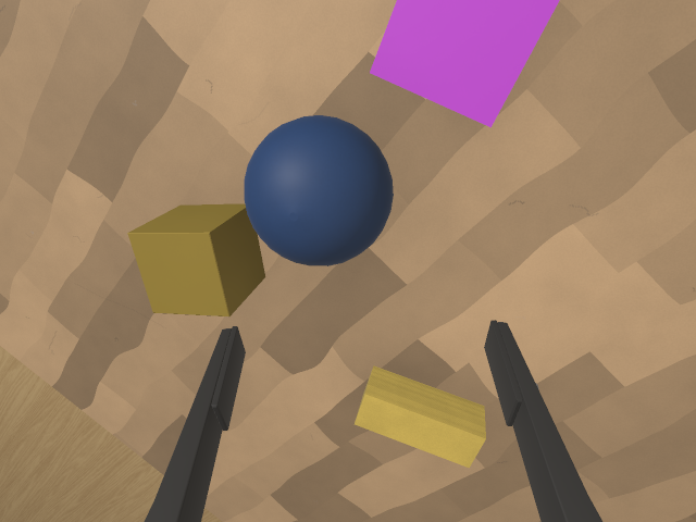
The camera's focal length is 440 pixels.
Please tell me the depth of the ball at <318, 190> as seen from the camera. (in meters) 0.165 meters
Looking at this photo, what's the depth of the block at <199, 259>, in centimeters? 21.3 centimeters
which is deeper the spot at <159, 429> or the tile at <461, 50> the spot at <159, 429>
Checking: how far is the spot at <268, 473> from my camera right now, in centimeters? 34.3 centimeters
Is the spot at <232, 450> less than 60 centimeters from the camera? yes
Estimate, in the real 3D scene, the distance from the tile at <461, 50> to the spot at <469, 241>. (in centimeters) 9.0 centimeters
